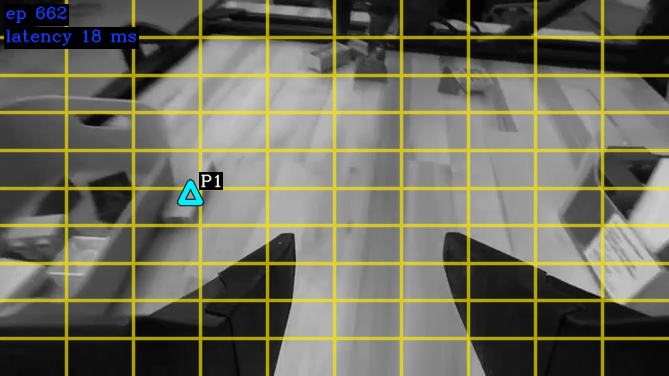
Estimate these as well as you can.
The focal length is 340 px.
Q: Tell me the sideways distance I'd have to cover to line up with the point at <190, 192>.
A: left by 14.1 centimetres
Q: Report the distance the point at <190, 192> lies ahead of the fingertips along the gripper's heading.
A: 18.5 centimetres
